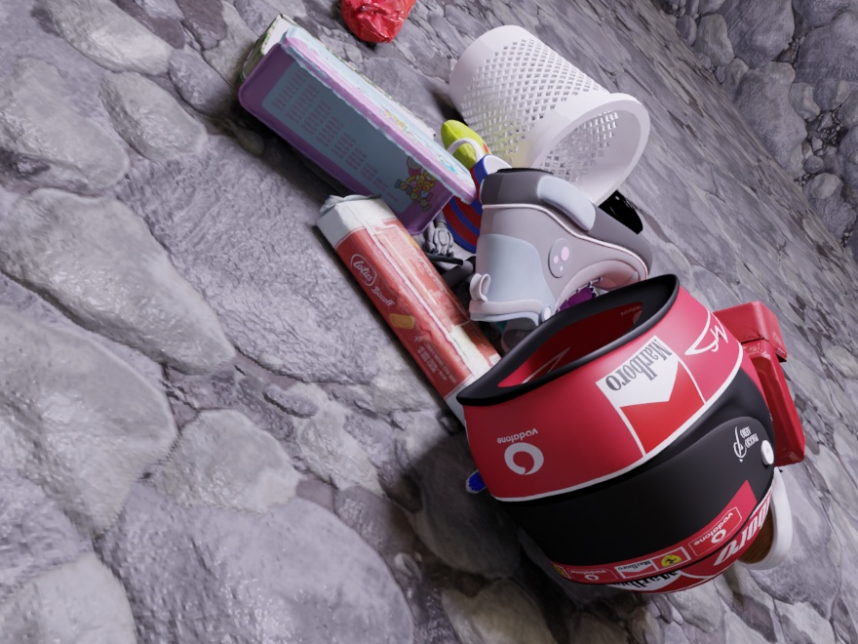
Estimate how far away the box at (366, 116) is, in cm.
78.9
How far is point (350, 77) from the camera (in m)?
0.86
